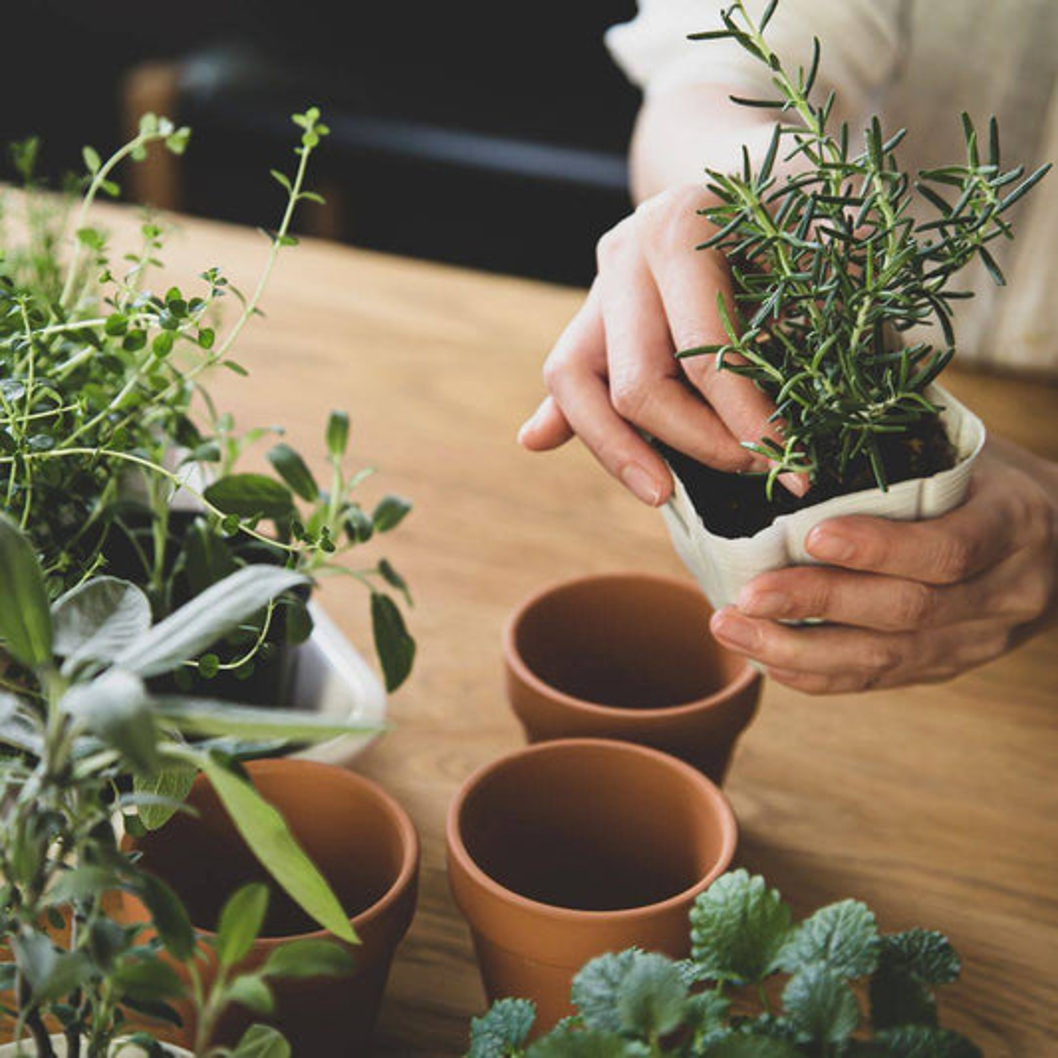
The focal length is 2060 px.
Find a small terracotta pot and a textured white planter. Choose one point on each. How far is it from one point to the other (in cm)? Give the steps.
Small terracotta pot: at (580, 860), depth ≈ 65.4 cm
Textured white planter: at (791, 529), depth ≈ 63.8 cm
Difference in the image plane ≈ 12.4 cm
Depth difference = 65.4 − 63.8 = 1.6 cm
Straight-line distance = √(difference in the image plane² + depth difference²) = √(12.4² + 1.6²) = 12.5 cm
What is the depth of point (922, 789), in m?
0.725
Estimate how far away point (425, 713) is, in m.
0.749
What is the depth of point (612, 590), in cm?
72.3
